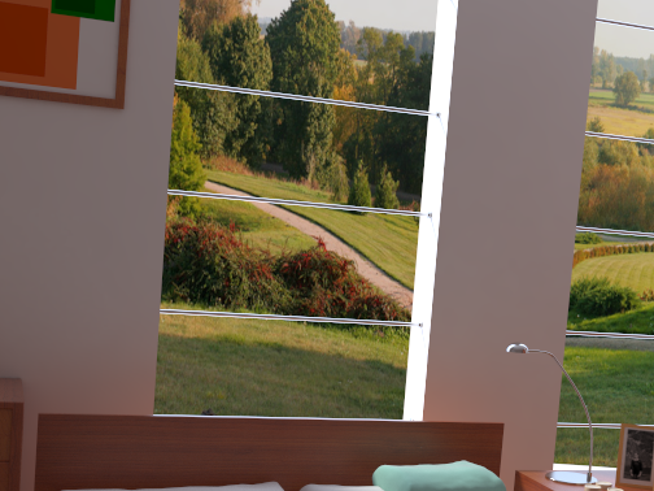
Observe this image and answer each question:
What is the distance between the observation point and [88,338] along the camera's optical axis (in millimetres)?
3543

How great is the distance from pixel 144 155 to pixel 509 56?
1249 mm

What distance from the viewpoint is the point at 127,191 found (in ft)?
11.7

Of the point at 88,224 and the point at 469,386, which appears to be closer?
the point at 88,224

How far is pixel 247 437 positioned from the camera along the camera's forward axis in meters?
3.42

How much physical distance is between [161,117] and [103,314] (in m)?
0.62

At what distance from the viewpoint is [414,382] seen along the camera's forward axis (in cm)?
394

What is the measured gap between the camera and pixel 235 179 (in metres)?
5.76

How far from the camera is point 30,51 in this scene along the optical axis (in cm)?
346

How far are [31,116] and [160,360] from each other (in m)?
2.40

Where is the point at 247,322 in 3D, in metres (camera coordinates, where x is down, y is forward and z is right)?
(0.39, 5.81, -0.40)

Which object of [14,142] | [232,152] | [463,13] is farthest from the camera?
[232,152]

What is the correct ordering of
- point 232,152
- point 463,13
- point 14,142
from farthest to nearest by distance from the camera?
1. point 232,152
2. point 463,13
3. point 14,142

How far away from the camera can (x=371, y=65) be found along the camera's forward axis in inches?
232

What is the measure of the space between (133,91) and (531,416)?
5.61 ft

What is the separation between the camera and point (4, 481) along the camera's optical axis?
310cm

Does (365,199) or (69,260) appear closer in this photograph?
(69,260)

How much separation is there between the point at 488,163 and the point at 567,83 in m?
0.40

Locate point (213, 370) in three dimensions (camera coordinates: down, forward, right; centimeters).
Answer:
(62, 577, -56)

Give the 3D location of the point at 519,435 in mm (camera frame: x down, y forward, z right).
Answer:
(662, 3944, 671)

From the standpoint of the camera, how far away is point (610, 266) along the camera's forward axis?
6002 mm

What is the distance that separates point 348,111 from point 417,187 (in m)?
0.52

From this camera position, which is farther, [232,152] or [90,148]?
[232,152]
